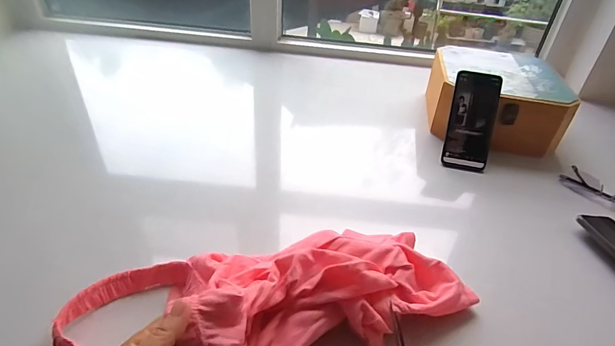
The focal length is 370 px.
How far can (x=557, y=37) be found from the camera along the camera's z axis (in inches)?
36.93

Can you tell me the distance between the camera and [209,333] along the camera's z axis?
0.994ft

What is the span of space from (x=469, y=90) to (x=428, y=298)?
38.1cm

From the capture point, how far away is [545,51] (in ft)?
3.172

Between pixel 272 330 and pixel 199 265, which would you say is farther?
pixel 199 265

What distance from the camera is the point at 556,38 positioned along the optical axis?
0.939 meters

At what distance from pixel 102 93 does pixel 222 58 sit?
46.2 cm

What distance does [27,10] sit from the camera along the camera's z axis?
1108mm

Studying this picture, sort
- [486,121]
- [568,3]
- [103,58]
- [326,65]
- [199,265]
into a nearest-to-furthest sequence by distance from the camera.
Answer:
1. [199,265]
2. [486,121]
3. [568,3]
4. [103,58]
5. [326,65]

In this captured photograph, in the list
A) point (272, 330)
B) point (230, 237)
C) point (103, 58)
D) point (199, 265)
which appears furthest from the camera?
point (230, 237)

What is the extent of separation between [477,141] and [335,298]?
410 millimetres

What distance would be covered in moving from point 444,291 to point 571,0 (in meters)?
0.899

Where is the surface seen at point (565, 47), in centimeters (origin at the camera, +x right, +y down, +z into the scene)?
(67.9, -33.0, 93.4)

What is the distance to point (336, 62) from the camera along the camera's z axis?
1.670 meters

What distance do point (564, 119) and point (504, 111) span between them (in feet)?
0.365

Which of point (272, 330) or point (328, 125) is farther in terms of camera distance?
point (328, 125)

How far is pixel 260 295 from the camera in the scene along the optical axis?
13.65 inches

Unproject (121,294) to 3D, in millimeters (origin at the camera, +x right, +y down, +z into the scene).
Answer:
(-198, 129, 417)

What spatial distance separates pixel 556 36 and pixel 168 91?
1.219 metres

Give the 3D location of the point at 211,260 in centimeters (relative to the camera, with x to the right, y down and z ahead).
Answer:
(-10.1, 9.3, 40.6)

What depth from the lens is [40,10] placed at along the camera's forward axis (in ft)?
3.562

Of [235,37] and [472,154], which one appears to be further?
[235,37]

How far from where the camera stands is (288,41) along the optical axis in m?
1.035
